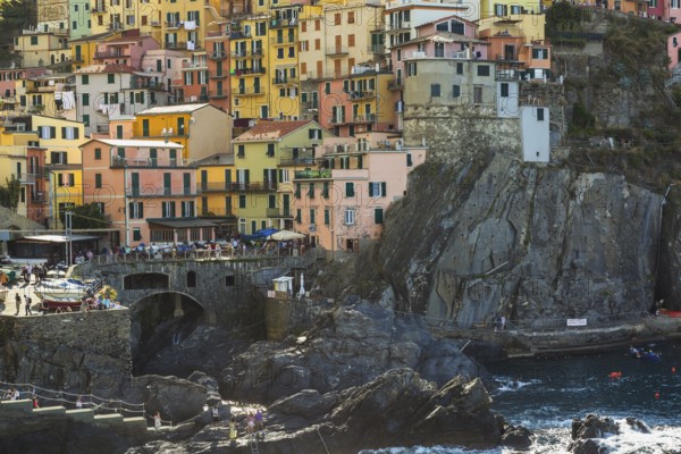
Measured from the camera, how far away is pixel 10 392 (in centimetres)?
6975

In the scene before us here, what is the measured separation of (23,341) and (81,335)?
296 centimetres

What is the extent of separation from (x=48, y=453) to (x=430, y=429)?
17806 millimetres

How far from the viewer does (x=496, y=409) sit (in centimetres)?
7950

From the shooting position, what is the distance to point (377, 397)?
70.5 meters

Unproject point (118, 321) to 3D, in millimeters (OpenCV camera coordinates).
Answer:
(-11318, 4834, 76188)

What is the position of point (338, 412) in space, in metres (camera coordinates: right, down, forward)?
(-0.08, 8.78, 70.69)

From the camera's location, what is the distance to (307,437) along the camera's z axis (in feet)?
224

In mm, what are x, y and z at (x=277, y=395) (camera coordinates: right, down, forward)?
(-3313, 8865, 78562)

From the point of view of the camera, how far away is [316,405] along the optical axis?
235 ft

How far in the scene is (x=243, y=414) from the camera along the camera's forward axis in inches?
2840

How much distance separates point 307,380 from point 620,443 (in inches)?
685

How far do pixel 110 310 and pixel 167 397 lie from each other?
587 cm

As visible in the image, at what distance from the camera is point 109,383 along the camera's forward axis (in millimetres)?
74250

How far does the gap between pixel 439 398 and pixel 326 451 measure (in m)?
7.11

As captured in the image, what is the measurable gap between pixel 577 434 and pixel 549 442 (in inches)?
56.1

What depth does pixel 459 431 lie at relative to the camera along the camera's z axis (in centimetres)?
7062

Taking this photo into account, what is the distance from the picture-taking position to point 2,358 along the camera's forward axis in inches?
2884
